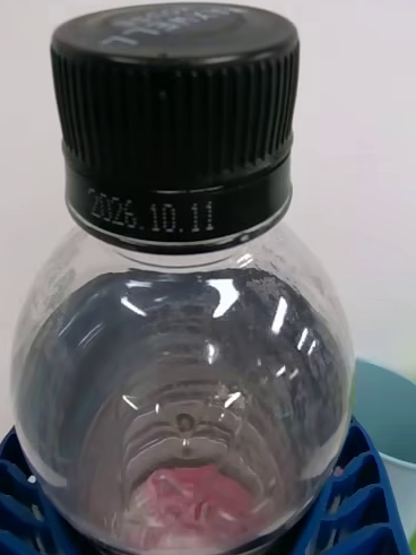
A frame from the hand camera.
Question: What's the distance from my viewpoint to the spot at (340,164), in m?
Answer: approx. 0.427 m

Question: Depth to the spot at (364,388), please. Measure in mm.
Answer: approx. 528 mm

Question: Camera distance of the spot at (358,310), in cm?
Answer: approx. 50.1 cm

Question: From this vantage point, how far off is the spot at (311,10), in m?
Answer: approx. 0.367 m

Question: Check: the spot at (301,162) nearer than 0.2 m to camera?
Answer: no

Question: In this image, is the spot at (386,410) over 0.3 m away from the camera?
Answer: yes

